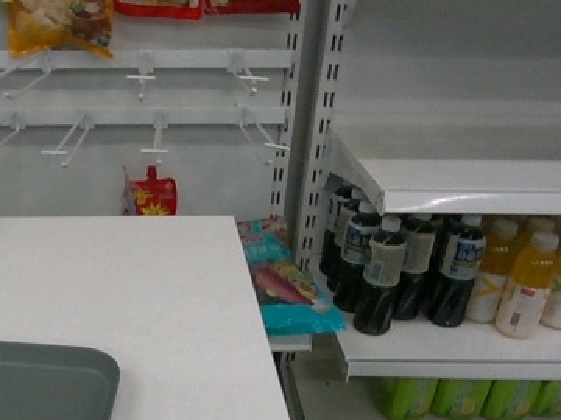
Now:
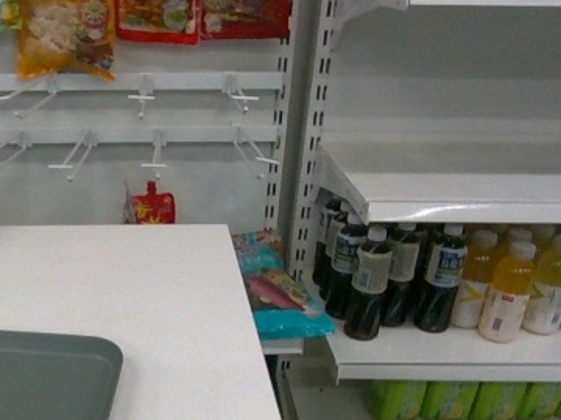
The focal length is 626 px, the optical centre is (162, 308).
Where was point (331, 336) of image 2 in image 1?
[341, 332]
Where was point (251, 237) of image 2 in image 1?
[256, 224]
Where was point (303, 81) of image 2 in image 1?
[313, 60]
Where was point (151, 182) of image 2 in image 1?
[152, 167]
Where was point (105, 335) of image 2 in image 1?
[101, 345]
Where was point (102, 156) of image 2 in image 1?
[99, 139]
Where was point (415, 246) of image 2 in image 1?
[430, 236]
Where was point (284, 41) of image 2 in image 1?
[294, 16]
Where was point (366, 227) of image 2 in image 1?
[380, 217]
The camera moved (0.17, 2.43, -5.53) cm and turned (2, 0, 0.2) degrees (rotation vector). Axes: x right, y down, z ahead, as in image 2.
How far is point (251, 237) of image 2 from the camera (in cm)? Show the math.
Same point in image 1: (256, 224)
Lens distortion: small
Without the rotation = (256, 224) rotated by (-2, 0, -0.2) degrees = (255, 246)
Shift in y = 246 − 237 = 9 px, too small to triangulate
Depth by eye ≈ 126.6 cm
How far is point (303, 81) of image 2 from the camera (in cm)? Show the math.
Same point in image 1: (313, 60)
Lens distortion: small
Without the rotation = (313, 60) rotated by (-2, 0, -0.2) degrees = (310, 84)
Shift in x = 310 − 303 = 7 px, too small to triangulate
Depth by eye ≈ 115.1 cm
